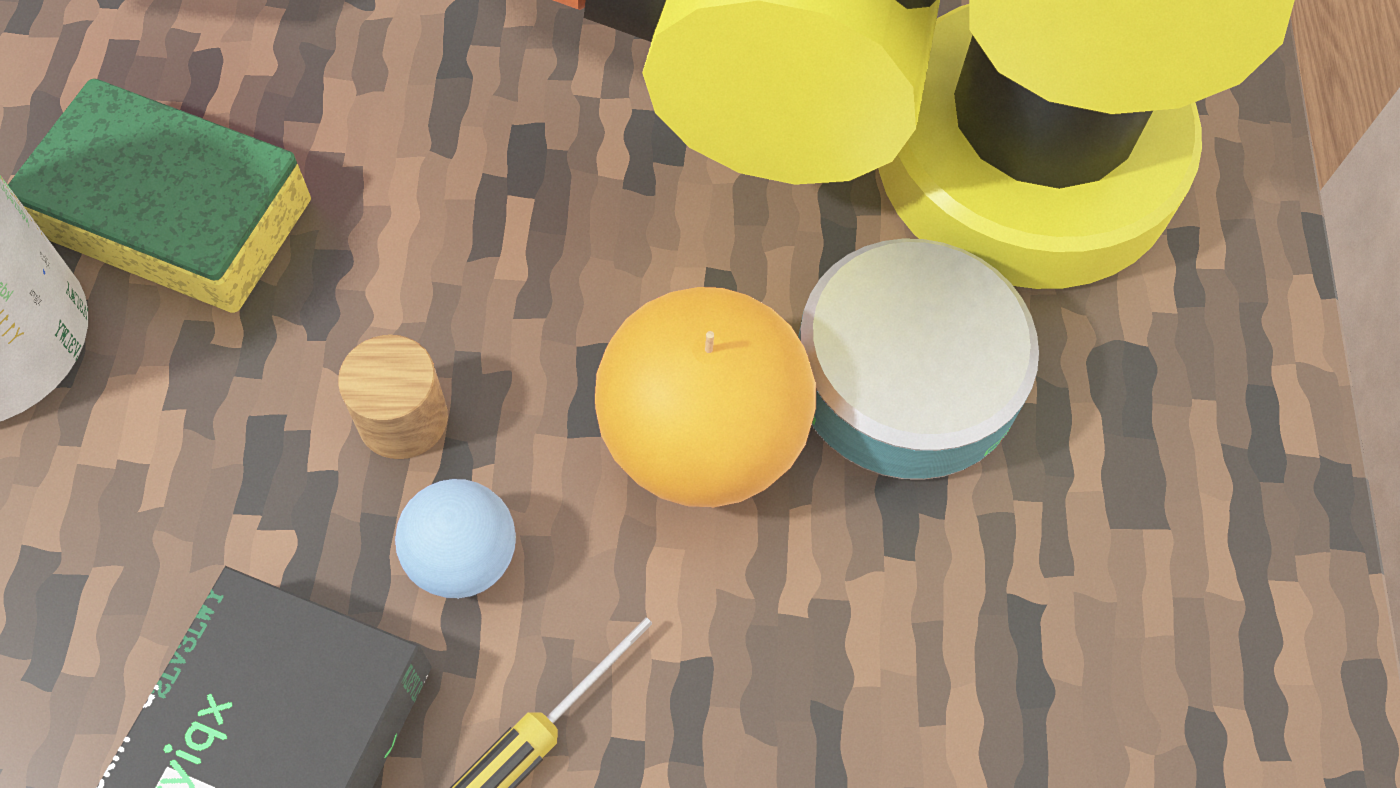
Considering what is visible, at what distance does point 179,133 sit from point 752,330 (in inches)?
9.36

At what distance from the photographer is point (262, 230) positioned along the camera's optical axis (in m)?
0.513

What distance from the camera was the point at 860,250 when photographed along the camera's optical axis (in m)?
0.503

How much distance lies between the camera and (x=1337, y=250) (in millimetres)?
836

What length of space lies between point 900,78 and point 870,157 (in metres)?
0.044

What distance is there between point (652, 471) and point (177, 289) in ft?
0.673

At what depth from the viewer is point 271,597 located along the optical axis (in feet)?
1.455

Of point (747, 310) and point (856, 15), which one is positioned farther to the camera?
point (747, 310)

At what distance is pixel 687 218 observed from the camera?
54.5 centimetres

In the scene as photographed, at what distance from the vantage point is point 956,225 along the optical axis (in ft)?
1.689

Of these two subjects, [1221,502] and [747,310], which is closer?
[747,310]

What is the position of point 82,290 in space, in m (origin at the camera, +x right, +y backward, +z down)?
(-0.231, -0.514, -0.039)

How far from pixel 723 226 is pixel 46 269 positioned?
0.246 meters

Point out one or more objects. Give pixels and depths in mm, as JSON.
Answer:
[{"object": "can", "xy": [917, 357], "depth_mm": 482}, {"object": "cylinder", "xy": [393, 396], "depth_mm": 469}]

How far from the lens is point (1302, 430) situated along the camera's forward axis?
1.683ft

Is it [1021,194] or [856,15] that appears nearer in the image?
[856,15]

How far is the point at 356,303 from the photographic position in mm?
524

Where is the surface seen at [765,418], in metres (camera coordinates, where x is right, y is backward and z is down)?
(0.021, -0.442, 0.008)
